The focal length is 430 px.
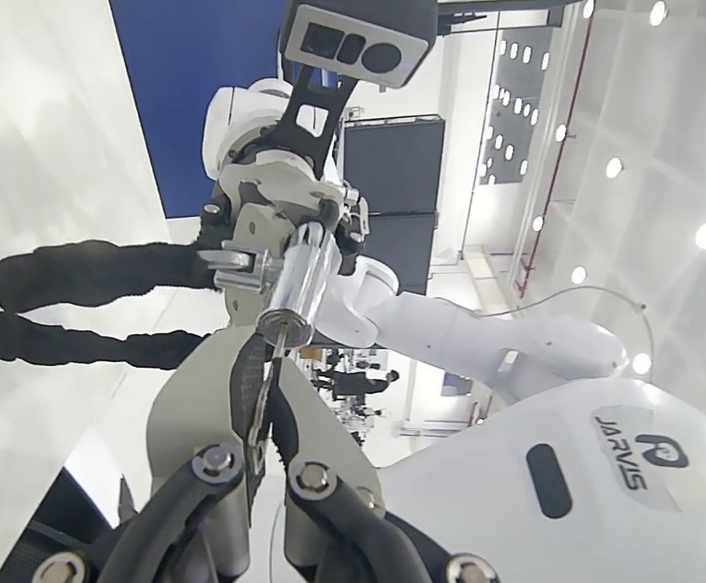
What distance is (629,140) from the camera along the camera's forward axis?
5.601 m

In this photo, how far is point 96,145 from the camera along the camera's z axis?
42.2 centimetres

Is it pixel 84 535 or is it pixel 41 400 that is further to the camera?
pixel 84 535

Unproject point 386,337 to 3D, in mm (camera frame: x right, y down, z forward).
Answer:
(47, 65, 620)

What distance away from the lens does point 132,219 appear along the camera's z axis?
0.487 meters

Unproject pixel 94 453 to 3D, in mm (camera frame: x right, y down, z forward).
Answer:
(-517, 319, 739)

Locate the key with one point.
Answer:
(258, 412)

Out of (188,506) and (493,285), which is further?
(493,285)

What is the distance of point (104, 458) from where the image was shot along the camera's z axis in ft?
2.546

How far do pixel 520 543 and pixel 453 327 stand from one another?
12.28 inches

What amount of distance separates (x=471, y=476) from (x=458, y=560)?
0.339 meters

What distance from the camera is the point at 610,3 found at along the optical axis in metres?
5.980

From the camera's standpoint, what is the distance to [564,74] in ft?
20.868

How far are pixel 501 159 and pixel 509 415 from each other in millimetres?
6945

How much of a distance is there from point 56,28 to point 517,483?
567mm

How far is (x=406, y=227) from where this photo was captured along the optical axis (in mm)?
4234

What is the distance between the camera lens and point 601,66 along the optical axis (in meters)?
6.113

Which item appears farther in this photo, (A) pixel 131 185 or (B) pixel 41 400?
(A) pixel 131 185
